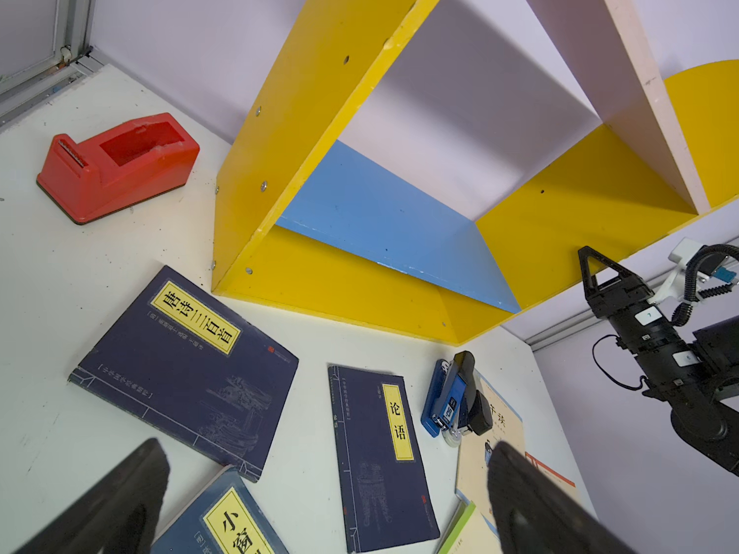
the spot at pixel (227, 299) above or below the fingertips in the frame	Above.
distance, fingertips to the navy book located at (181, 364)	284 millimetres.
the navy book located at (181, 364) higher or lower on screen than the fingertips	Higher.
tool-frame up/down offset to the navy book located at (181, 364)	Down 147 millimetres.
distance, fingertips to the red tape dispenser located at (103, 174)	359 millimetres.
